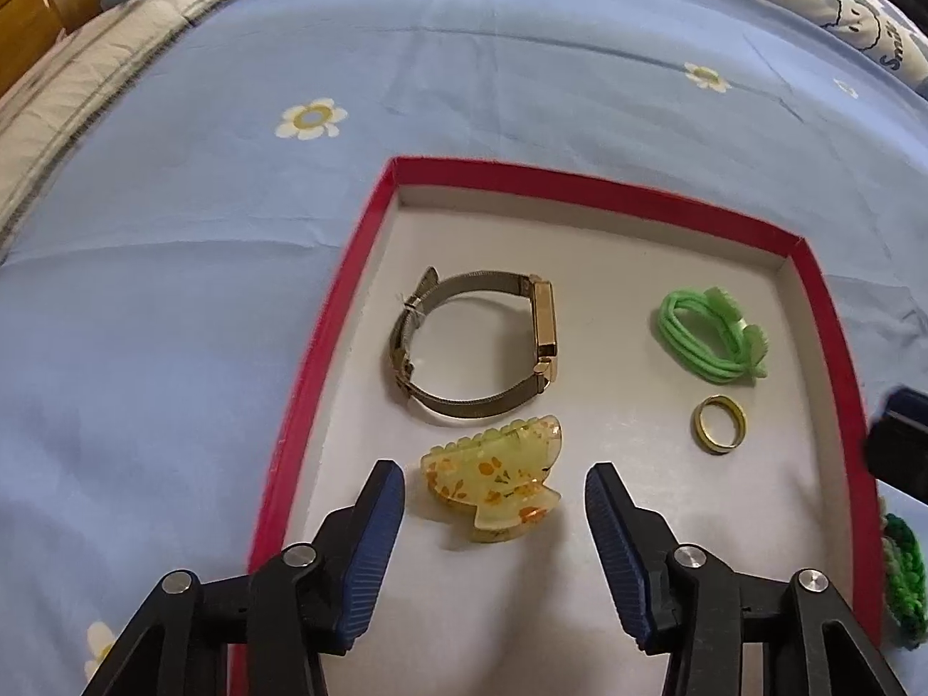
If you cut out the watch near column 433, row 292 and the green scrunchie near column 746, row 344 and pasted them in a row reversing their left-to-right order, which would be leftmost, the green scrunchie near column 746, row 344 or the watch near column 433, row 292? The green scrunchie.
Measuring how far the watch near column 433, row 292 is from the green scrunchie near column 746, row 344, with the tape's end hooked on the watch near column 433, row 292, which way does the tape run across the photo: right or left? Right.
